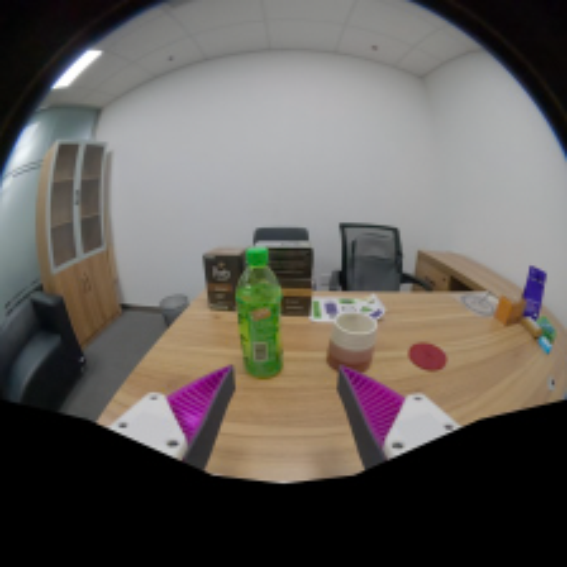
**Question:** how wide would u say the green bottle is
Report lengths in inches.
**Answer:** 2.3

